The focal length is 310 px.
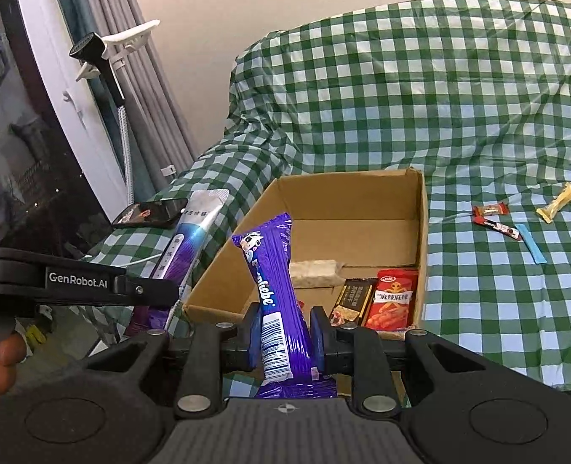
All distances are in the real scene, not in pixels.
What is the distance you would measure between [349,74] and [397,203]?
37.1cm

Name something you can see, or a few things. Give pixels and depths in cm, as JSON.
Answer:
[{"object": "red-orange snack bag", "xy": [392, 299], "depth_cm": 39.4}, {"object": "purple wrapped bar", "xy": [274, 289], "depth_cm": 13.6}, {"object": "yellow twisted candy", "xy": [556, 209], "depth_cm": 42.6}, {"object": "blue stick", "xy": [531, 245], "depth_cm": 41.3}, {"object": "dark brown bar", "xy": [352, 297], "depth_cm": 41.1}]

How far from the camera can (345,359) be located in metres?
0.088

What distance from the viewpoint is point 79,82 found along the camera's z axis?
0.883 m

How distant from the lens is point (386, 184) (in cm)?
51.7

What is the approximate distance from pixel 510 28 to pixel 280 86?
0.616 m

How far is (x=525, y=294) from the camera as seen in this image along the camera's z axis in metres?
0.353

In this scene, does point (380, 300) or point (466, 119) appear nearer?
point (380, 300)

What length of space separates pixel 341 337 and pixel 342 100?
2.398 feet

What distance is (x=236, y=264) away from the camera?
466mm

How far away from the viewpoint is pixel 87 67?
72.1 centimetres

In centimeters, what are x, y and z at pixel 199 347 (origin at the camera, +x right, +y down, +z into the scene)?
(-2.4, 3.1, 8.1)

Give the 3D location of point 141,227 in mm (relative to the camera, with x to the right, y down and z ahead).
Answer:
(-253, -9, 516)

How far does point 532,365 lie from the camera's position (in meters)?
0.262

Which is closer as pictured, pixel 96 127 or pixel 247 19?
pixel 247 19

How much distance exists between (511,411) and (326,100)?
0.787 meters

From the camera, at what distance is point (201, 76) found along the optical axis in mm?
1018

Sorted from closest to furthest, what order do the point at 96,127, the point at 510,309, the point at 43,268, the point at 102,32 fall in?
the point at 43,268
the point at 510,309
the point at 102,32
the point at 96,127
